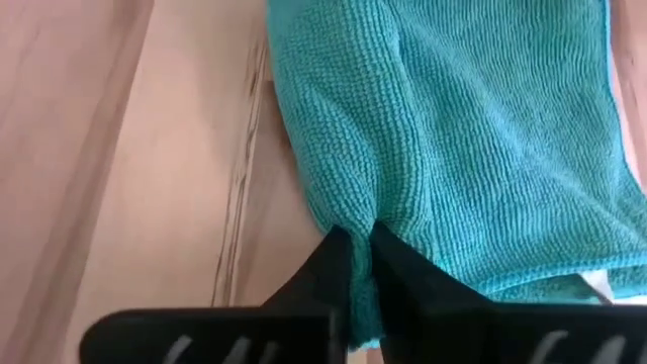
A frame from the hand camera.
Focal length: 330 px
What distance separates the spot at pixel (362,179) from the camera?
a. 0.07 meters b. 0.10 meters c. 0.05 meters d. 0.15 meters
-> b
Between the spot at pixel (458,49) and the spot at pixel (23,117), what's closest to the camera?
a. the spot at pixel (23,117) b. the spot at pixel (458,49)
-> a
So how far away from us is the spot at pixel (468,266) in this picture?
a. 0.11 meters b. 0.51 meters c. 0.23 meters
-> a
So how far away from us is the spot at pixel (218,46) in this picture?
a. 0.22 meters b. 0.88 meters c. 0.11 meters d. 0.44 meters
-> c
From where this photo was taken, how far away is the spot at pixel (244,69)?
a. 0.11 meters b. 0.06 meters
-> a
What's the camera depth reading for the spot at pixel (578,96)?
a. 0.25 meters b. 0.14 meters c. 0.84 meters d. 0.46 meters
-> b
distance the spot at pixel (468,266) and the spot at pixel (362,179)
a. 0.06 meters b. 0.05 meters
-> b
